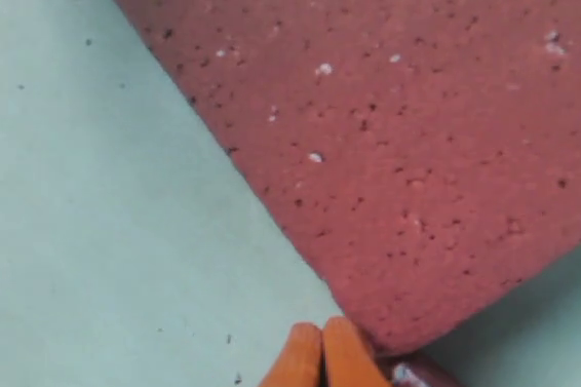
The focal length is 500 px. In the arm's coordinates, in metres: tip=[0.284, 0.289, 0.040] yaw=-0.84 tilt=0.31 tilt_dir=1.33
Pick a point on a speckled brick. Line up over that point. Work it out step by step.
Speckled brick: pixel (434, 146)
Going straight down, the gripper lands at: (350, 304)
Gap right in the picture ≈ 0.024 m
Gap up in the picture ≈ 0.051 m
Picture right, in the arm's axes = (cos(yaw), sin(yaw)) = (cos(-0.84), sin(-0.84)) = (0.667, -0.745)
Picture up, in the arm's axes = (-sin(yaw), cos(yaw)) = (0.745, 0.667)
Move = gap right × picture right + gap up × picture up = 0.024 × (0.667, -0.745) + 0.051 × (0.745, 0.667) = (0.054, 0.016) m
Goal = tip + move = (0.284, 0.289) + (0.054, 0.016) = (0.338, 0.305) m
Length of the move = √(0.054² + 0.016²) = 0.056 m
Lined up before moving (within 0.02 m)? 0.056 ≥ 0.02, so no
